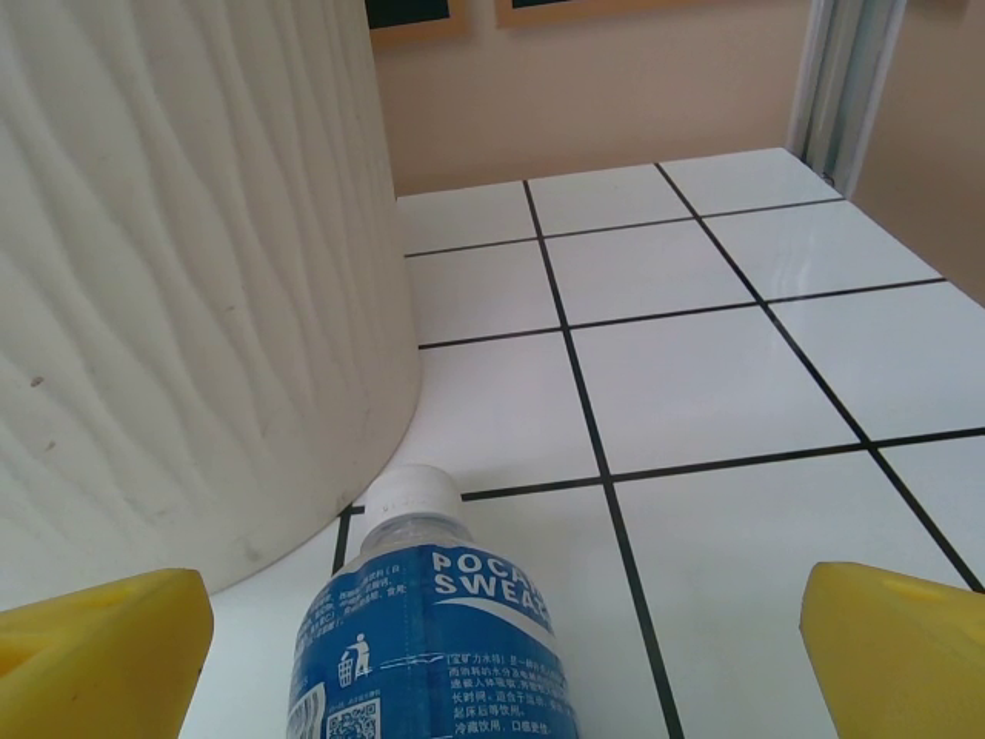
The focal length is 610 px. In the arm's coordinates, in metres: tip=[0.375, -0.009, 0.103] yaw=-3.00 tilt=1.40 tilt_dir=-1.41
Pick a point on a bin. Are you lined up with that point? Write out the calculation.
Bin: pixel (156, 277)
Spot straight below the gripper: (527, 712)
Gap right in the picture: about -0.073 m
Gap up in the picture: about 0.066 m
Picture right, in the arm's axes = (cos(yaw), sin(yaw)) = (cos(-3.00), sin(-3.00)) = (-0.990, -0.141)
Picture up, in the arm's axes = (-sin(yaw), cos(yaw)) = (0.141, -0.990)
Move = gap right * picture right + gap up * picture up = -0.073 * (-0.990, -0.141) + 0.066 * (0.141, -0.990) = (0.082, -0.055) m
New position = tip + move = (0.375, -0.009) + (0.082, -0.055) = (0.457, -0.064) m
Distance to move = sqrt(0.082^2 + (-0.055)^2) = 0.099 m
Lined up (within 0.02 m)? 0.099 >= 0.02, so no
